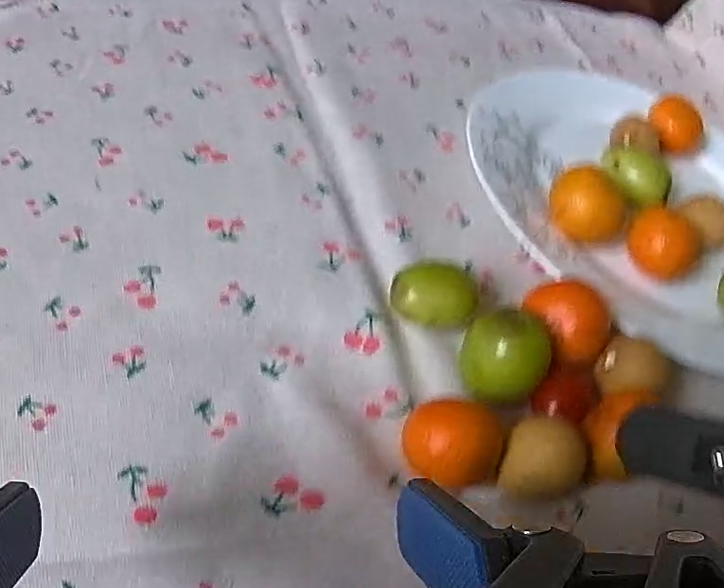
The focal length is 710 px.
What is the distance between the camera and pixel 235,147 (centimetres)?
29.7
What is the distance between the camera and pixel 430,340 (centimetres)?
24.6
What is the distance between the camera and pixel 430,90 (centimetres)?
35.5
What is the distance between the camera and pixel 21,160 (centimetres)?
26.6
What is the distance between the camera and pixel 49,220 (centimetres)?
24.6
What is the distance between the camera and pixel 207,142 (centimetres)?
29.6
